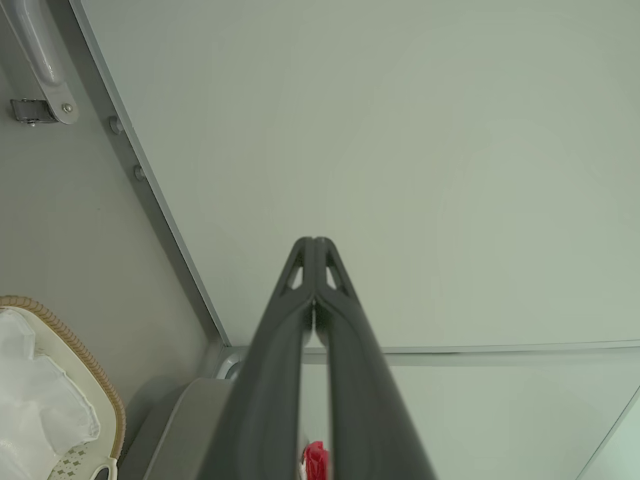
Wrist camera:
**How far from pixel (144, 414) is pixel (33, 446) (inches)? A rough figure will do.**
Somewhere around 12 in.

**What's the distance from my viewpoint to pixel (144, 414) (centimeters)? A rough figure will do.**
67 cm from the camera.

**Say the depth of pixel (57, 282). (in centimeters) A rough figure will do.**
The camera is 51 cm from pixel (57, 282).

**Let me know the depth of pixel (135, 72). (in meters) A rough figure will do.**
Depth: 0.54 m.

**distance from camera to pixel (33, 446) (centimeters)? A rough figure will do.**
Depth: 39 cm.

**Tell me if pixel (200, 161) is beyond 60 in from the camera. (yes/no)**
No.

